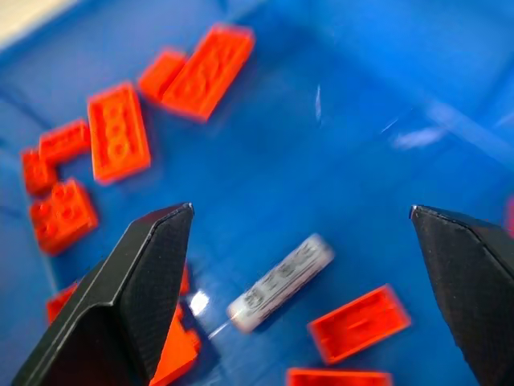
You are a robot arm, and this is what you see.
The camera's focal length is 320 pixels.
- The battery @ x=279, y=285 is not as close as the orange brick @ x=120, y=153 to which side edge of the photo, right or left?
(A) left (B) right
- (A) left
- If someone meant to list the battery @ x=279, y=285 and the orange brick @ x=120, y=153 from left to right but mistakenly went right to left, which would they name first, the orange brick @ x=120, y=153 or the battery @ x=279, y=285?
(A) the orange brick (B) the battery
- (B) the battery
